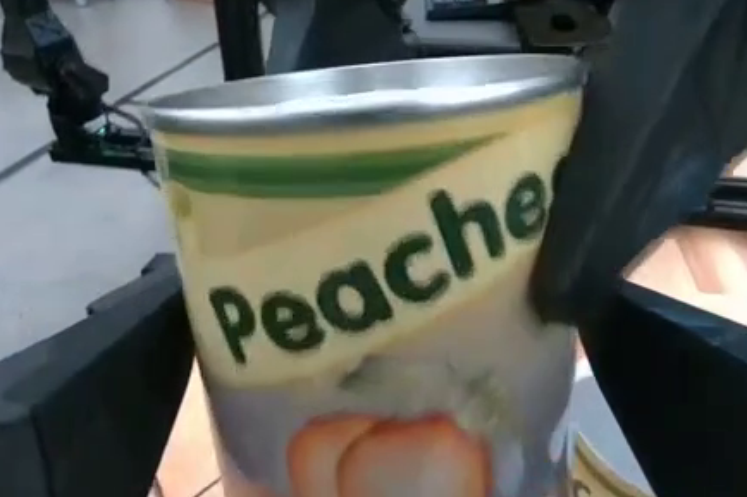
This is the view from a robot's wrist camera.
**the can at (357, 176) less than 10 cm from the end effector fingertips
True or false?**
true

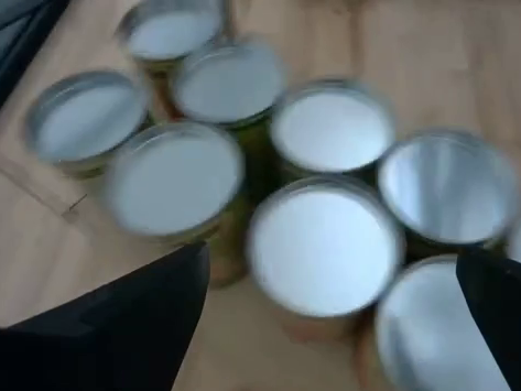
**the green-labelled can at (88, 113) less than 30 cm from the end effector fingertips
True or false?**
true

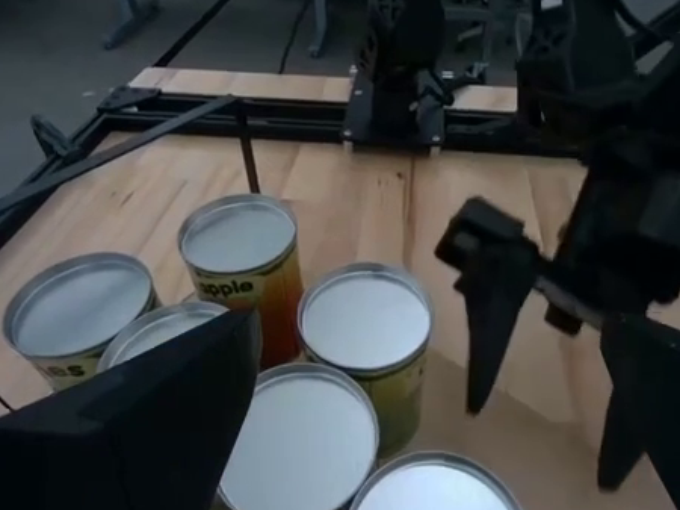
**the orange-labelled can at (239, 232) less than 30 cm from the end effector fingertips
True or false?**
true

